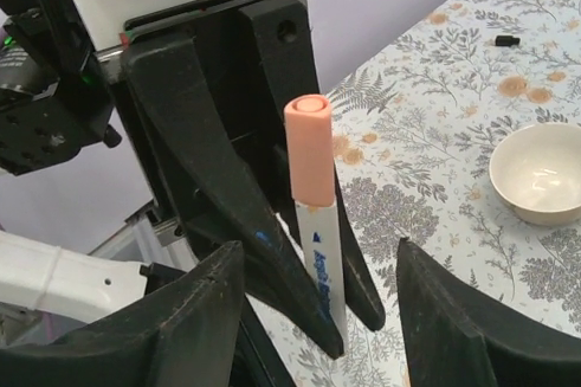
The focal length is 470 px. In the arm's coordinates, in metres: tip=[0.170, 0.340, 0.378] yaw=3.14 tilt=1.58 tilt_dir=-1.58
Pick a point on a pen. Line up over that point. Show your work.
Pen: at (309, 111)
Going straight down, the gripper lands at: (320, 253)
Error right in the picture ≈ 0.018 m, ignoring height (the point only appears left of the landing spot because of the viewpoint)
Error up in the picture ≈ 0.006 m
Picture right, in the arm's axes = (cos(yaw), sin(yaw)) = (cos(3.14), sin(3.14)) = (-1.000, 0.002)
Picture up, in the arm's axes = (-sin(yaw), cos(yaw)) = (-0.002, -1.000)
Move = error right * picture right + error up * picture up = 0.018 * (-1.000, 0.002) + 0.006 * (-0.002, -1.000) = (-0.018, -0.006) m
New position = tip + move = (0.170, 0.340) + (-0.018, -0.006) = (0.152, 0.334) m
Length of the move = sqrt((-0.018)^2 + (-0.006)^2) = 0.019 m
Lined up already (within 0.02 m)? 0.019 < 0.02, so yes
